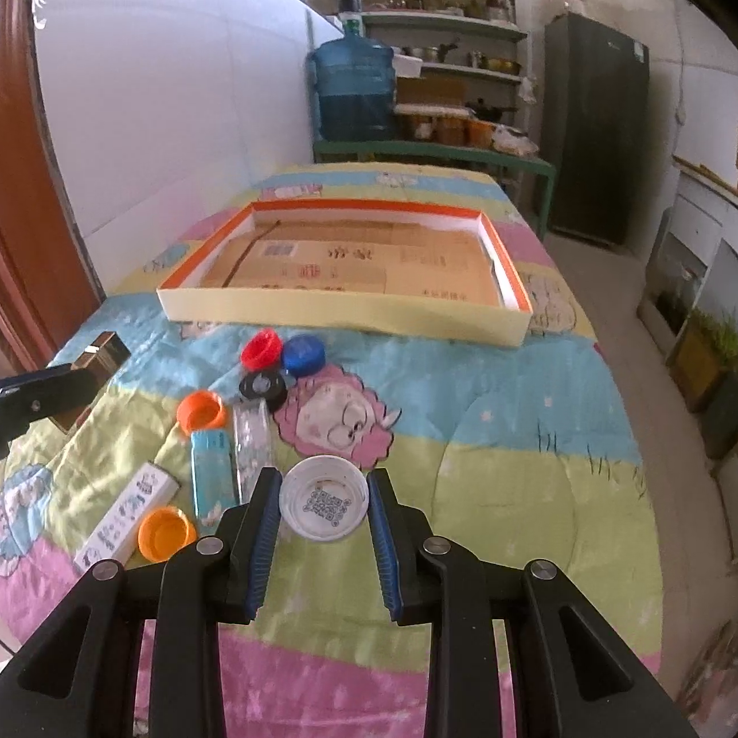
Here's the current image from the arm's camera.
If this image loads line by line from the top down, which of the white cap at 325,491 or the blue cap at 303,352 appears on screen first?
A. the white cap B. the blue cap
B. the blue cap
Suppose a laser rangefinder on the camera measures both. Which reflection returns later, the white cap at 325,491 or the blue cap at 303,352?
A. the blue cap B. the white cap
A. the blue cap
